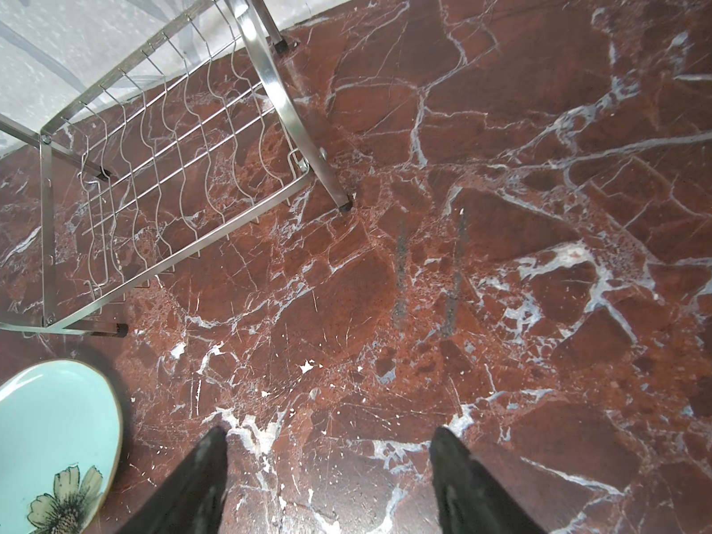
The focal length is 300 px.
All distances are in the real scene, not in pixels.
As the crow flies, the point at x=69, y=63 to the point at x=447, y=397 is sixty-six centimetres.
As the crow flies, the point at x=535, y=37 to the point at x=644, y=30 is eight centimetres.
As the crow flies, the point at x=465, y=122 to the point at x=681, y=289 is twenty centimetres.
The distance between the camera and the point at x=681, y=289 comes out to twenty-four centimetres.
